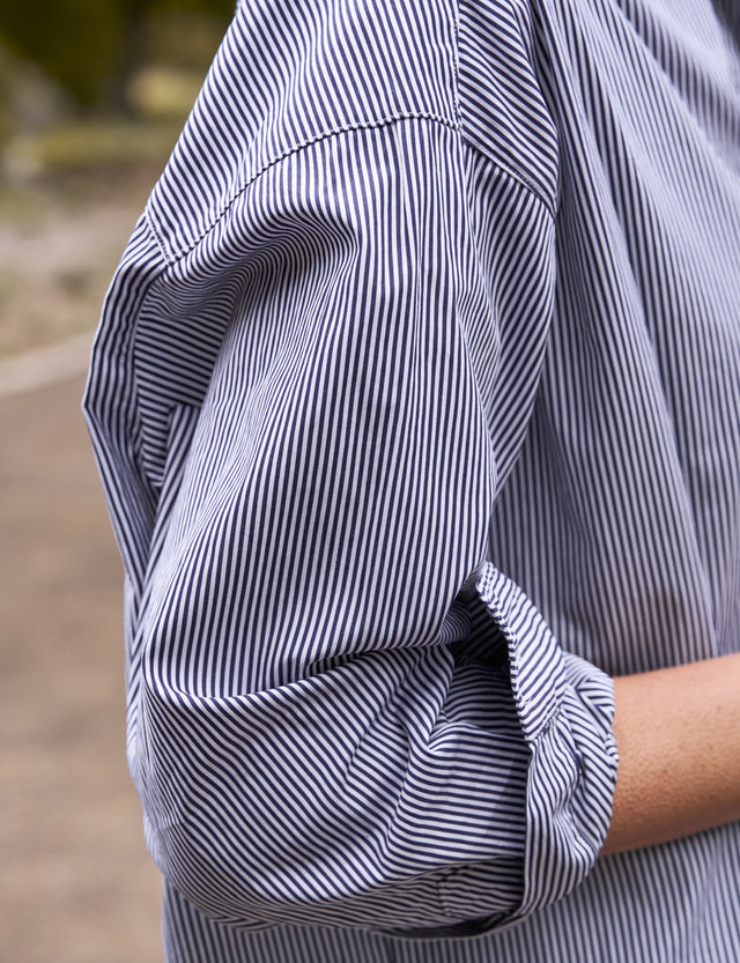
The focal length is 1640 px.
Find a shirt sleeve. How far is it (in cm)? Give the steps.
Position in the image: (347, 548)
Edge pixels: (318, 143), (376, 924)
Apparent size = sqrt((376 - 318)^2 + (924 - 143)^2) = 783 px
Actual size: about 31.0 cm
Distance from the camera = focal length * actual size / apparent size = 1640 * 31.0 / 783 = 64.9 cm
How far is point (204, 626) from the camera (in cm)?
64.1
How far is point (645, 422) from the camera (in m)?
0.707
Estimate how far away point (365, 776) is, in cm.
65.3
